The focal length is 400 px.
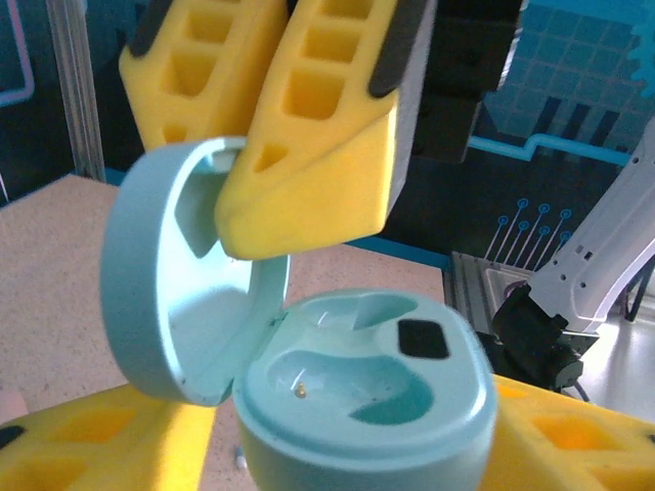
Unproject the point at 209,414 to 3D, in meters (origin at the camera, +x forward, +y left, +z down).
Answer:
(0.080, 0.024, 0.034)

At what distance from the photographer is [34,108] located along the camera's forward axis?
2.143ft

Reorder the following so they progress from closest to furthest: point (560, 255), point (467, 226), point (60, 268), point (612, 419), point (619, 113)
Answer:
1. point (612, 419)
2. point (560, 255)
3. point (60, 268)
4. point (619, 113)
5. point (467, 226)

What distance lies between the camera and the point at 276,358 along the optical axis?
0.07 m

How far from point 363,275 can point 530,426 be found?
0.57 meters

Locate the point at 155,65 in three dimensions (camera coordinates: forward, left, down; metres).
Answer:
(0.078, 0.034, -0.035)

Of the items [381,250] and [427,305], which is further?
[381,250]

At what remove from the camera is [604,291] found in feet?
1.17

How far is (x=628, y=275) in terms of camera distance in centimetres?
35.1

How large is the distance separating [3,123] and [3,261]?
237 mm

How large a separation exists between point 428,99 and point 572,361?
0.36m

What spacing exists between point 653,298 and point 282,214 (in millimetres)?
862

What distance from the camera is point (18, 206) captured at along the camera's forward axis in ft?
2.06

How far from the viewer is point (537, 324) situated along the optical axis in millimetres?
387

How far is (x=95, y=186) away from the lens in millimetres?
717

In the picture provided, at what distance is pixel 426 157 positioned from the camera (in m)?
0.14

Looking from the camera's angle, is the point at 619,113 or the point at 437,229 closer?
the point at 619,113

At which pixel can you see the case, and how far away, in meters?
(358,393), 0.066 meters
